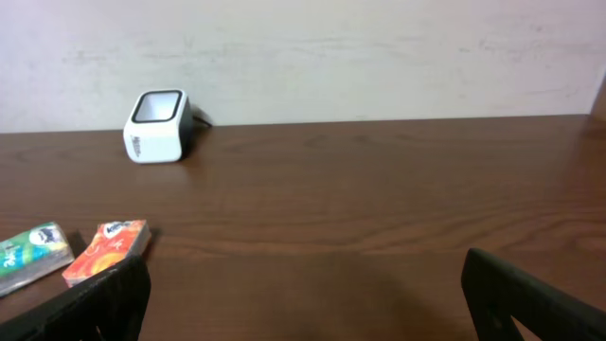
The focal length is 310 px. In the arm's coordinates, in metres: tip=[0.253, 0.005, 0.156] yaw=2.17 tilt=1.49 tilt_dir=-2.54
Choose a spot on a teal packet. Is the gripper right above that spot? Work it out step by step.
Teal packet: pixel (36, 251)
Going straight down, the gripper lands: below the image
Offset right in the image ≈ -0.266 m
Offset up in the image ≈ 0.153 m
Image right, in the arm's axes = (cos(yaw), sin(yaw)) = (cos(2.17), sin(2.17)) = (-0.564, 0.826)
Image up, in the arm's axes = (-sin(yaw), cos(yaw)) = (-0.826, -0.564)
Move = offset right × image right + offset up × image up = -0.266 × (-0.564, 0.826) + 0.153 × (-0.826, -0.564) = (0.024, -0.306) m
Goal = tip + move = (0.253, 0.005) + (0.024, -0.306) = (0.277, -0.301) m
Length of the move = √(0.024² + (-0.306)²) = 0.307 m
Lined up (within 0.02 m)? 0.307 ≥ 0.02, so no
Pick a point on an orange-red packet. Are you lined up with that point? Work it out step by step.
Orange-red packet: pixel (120, 238)
Going straight down, the gripper lands: below the image
Offset right in the image ≈ -0.188 m
Offset up in the image ≈ 0.166 m
Image right, in the arm's axes = (cos(yaw), sin(yaw)) = (cos(2.17), sin(2.17)) = (-0.564, 0.826)
Image up, in the arm's axes = (-sin(yaw), cos(yaw)) = (-0.826, -0.564)
Move = offset right × image right + offset up × image up = -0.188 × (-0.564, 0.826) + 0.166 × (-0.826, -0.564) = (-0.031, -0.249) m
Goal = tip + move = (0.253, 0.005) + (-0.031, -0.249) = (0.222, -0.244) m
Length of the move = √((-0.031)² + (-0.249)²) = 0.251 m
Lined up (within 0.02 m)? 0.251 ≥ 0.02, so no
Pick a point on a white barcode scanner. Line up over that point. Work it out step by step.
White barcode scanner: pixel (158, 128)
Going straight down, the gripper lands: below the image
Offset right in the image ≈ -0.227 m
Offset up in the image ≈ 0.375 m
Image right, in the arm's axes = (cos(yaw), sin(yaw)) = (cos(2.17), sin(2.17)) = (-0.564, 0.826)
Image up, in the arm's axes = (-sin(yaw), cos(yaw)) = (-0.826, -0.564)
Move = offset right × image right + offset up × image up = -0.227 × (-0.564, 0.826) + 0.375 × (-0.826, -0.564) = (-0.182, -0.399) m
Goal = tip + move = (0.253, 0.005) + (-0.182, -0.399) = (0.071, -0.394) m
Length of the move = √((-0.182)² + (-0.399)²) = 0.439 m
Lined up already (within 0.02 m)? 0.439 ≥ 0.02, so no
